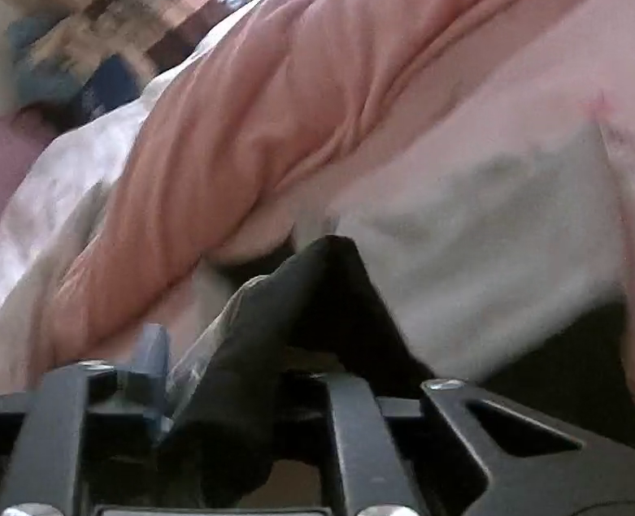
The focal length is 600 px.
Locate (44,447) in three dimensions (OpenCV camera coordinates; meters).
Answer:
(-0.034, 0.025, 0.070)

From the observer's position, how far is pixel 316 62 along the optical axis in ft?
2.27

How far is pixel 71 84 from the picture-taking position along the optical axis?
2323 mm

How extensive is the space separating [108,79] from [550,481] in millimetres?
2397

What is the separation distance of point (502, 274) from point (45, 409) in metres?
0.29

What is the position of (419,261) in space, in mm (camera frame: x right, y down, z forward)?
(67, 3, 397)

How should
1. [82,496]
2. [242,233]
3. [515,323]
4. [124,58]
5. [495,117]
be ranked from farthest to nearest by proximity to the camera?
[124,58]
[242,233]
[495,117]
[515,323]
[82,496]

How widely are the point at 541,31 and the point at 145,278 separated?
0.57 metres

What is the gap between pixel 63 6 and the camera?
2.28 meters

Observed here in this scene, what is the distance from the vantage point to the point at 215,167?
735mm

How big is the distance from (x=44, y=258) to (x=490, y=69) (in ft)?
2.46

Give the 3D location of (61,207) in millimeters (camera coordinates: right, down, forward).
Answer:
(-669, -127, 1499)

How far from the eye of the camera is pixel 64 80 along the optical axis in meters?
2.32

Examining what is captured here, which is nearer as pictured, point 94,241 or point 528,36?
point 528,36

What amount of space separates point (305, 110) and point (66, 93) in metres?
1.98

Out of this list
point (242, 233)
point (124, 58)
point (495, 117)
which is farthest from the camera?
point (124, 58)

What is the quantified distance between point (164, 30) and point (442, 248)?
2.08m

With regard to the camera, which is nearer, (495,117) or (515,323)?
(515,323)

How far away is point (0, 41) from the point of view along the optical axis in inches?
96.13

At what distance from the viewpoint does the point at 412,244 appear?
1.361 feet

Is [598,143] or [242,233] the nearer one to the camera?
[598,143]

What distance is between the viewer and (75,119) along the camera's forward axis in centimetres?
227.5

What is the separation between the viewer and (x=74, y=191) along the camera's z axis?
155.3 cm
